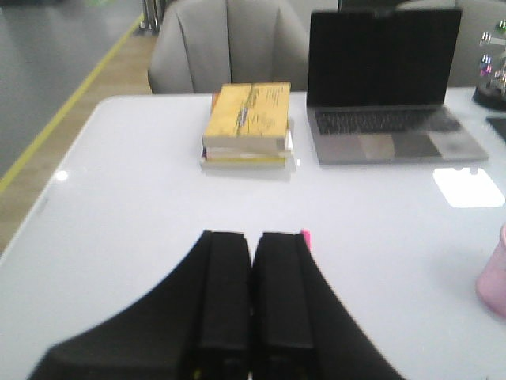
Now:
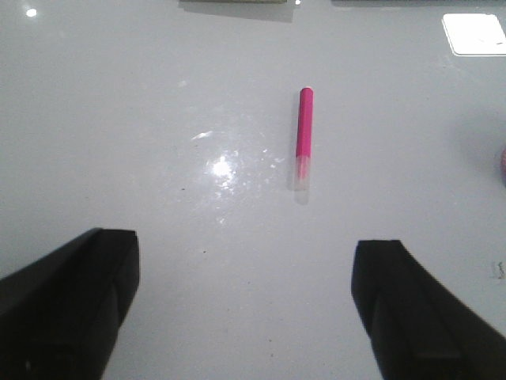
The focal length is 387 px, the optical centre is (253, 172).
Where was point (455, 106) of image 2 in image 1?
[430, 243]
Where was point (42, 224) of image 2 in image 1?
hidden
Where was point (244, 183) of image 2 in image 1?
hidden
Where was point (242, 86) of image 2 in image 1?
[252, 232]
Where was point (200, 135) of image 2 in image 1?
hidden
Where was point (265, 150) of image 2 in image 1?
hidden
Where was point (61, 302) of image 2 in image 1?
on the gripper
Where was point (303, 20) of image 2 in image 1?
[299, 180]
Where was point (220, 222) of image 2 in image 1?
hidden
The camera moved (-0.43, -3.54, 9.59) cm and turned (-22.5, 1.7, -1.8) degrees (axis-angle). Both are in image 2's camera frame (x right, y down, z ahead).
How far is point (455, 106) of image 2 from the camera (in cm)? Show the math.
In image 1: (430, 243)
Lens distortion: small
Corrected for the turn = (430, 243) rotated by (22.5, -1.7, 1.8) degrees = (417, 94)
Parallax in x = 417 - 455 = -38 px
Pixels from centre = 417 - 253 = 164 px
Depth = (focal length * move right - pixels from centre * move ahead) / parallax = (387 * (-0.43) - 164 * 9.59) / (-38) = (-166.41 - 1572.76) / (-38) = -1739.17 / (-38) = 45.8 cm
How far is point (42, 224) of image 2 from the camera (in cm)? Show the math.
In image 1: hidden, so can't triangulate
Depth ~ 38.4 cm
